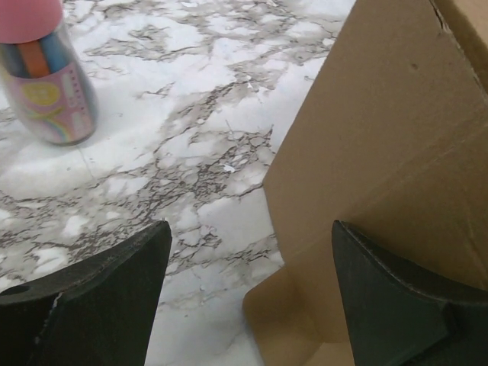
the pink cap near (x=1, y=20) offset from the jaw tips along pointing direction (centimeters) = 6.3
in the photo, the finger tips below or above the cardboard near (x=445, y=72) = below
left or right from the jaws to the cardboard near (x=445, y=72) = right
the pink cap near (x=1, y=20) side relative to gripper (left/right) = left
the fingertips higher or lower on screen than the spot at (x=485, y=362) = higher
